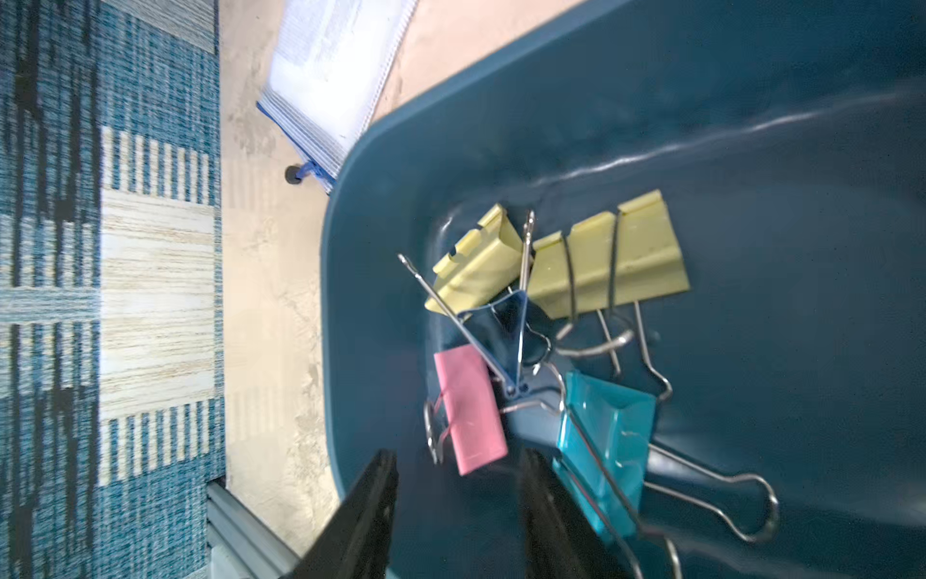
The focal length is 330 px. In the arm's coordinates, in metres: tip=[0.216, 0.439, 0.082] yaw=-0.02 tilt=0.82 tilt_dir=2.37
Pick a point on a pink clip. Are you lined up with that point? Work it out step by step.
Pink clip: pixel (474, 420)
Spot straight below the gripper: (550, 415)
Error right in the picture ≈ -0.029 m
Error up in the picture ≈ -0.004 m
Picture right, in the arm's axes = (cos(yaw), sin(yaw)) = (cos(-0.02), sin(-0.02)) = (1.000, -0.020)
Picture up, in the arm's axes = (-sin(yaw), cos(yaw)) = (0.020, 1.000)
Move = error right · picture right + error up · picture up = -0.029 · (1.000, -0.020) + (-0.004) · (0.020, 1.000) = (-0.029, -0.003) m
Goal = tip + move = (0.216, 0.439) + (-0.029, -0.003) = (0.187, 0.436) m
Length of the move = √((-0.029)² + (-0.003)²) = 0.029 m
Lined up (within 0.02 m)? 0.029 ≥ 0.02, so no
